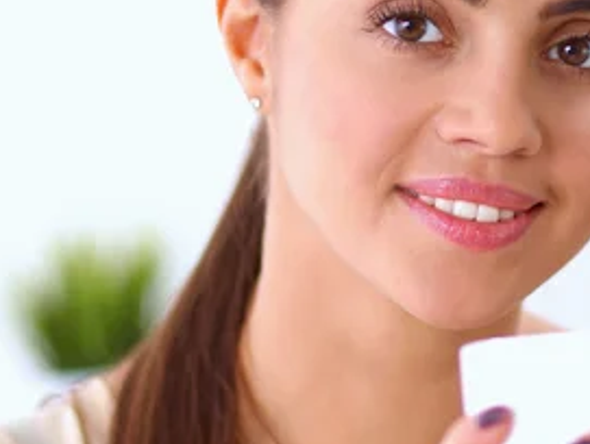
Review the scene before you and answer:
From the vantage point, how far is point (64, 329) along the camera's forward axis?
2.75m

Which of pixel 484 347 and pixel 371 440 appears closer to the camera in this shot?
pixel 484 347

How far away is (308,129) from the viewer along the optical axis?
1.18m

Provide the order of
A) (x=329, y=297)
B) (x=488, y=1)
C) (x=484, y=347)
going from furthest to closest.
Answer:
(x=329, y=297), (x=488, y=1), (x=484, y=347)

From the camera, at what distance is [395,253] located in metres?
1.14

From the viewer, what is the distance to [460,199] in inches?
43.4

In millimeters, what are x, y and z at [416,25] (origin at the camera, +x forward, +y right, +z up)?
(1126, 82, 133)

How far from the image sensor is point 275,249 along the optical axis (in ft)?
4.46

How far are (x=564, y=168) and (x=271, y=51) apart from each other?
0.86ft

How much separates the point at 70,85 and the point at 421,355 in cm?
183

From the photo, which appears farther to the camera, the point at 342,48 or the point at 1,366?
the point at 1,366

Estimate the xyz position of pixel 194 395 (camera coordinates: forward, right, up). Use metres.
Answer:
(1.36, -0.08, -0.14)

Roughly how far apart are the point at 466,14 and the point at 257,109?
28cm

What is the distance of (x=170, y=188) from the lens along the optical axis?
3033 mm

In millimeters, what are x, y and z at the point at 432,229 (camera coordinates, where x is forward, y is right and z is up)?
(1124, 92, -5)

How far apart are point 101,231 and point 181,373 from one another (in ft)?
5.33

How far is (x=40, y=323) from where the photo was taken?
9.05ft

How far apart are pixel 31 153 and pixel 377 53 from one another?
1.98 metres

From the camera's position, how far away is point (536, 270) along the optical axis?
116cm

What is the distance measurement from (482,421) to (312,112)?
41 centimetres

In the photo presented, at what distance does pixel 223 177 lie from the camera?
10.0 feet

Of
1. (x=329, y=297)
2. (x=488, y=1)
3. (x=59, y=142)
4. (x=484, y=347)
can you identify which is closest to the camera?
(x=484, y=347)
